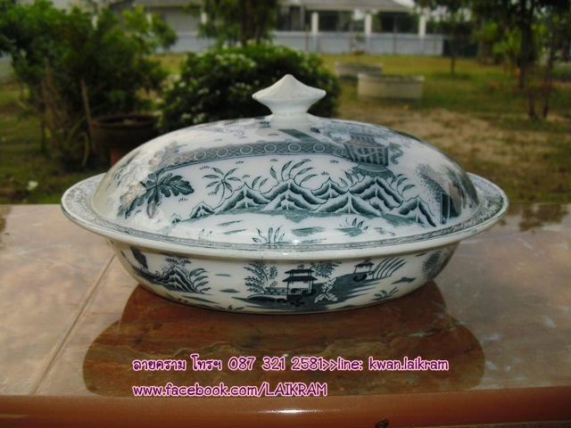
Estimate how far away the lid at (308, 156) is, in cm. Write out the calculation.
Endpoints: (90, 200), (479, 198)
Real size ≈ 26.4 cm
Apparent size = √((479 - 90)² + (200 - 198)²) = 389 px
Focal length ≈ 590 px
Depth = focal length × real size / apparent size = 590 × 26.4 / 389 = 40.0 cm
